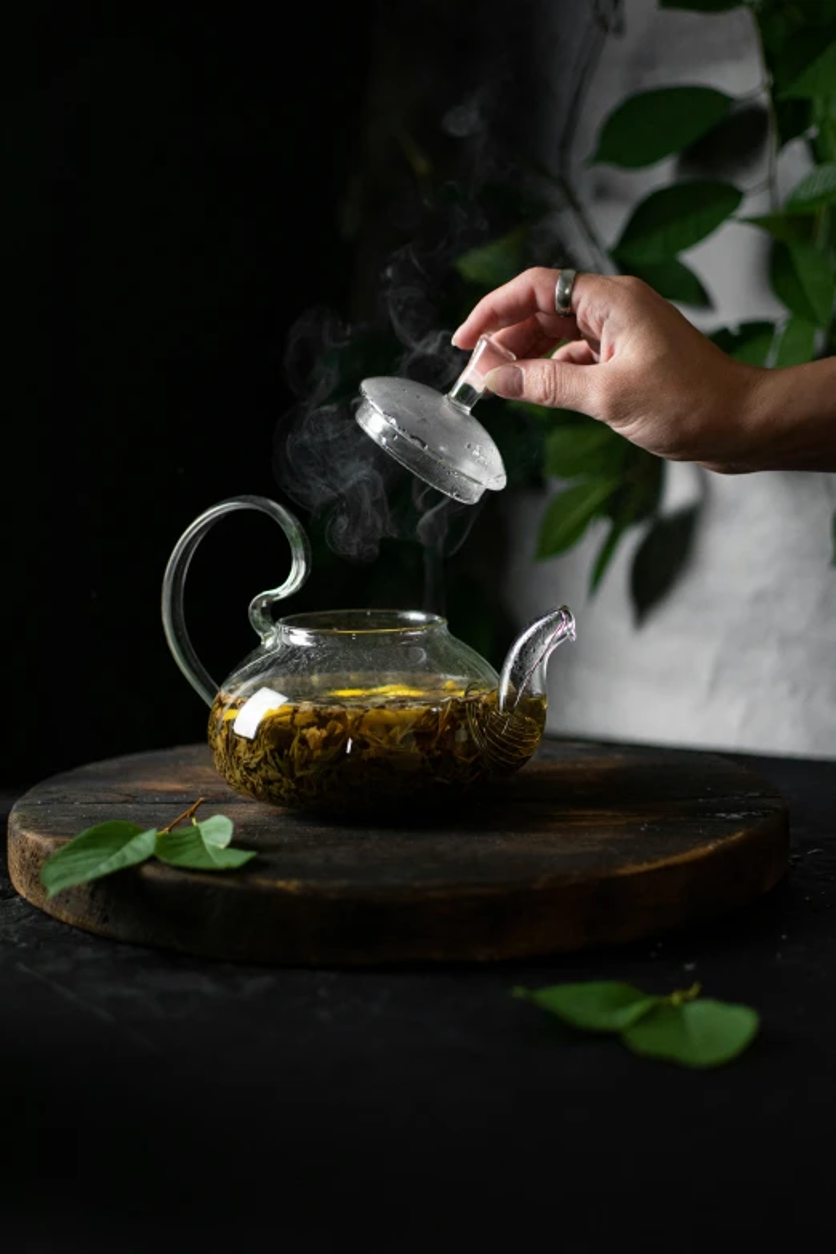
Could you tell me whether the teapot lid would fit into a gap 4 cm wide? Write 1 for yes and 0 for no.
0

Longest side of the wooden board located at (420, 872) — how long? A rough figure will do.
32 cm

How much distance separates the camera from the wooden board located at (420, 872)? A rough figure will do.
84 cm

